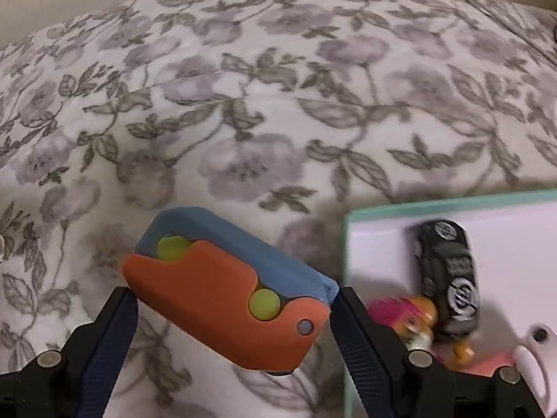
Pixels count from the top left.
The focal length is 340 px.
To put the orange-and-blue toy where the black toy car is, should it go right or left in the photo?
Answer: right
Is the orange-and-blue toy too wide for gripper fingers that max out at 0.7 in? (Y/N)
Answer: Y
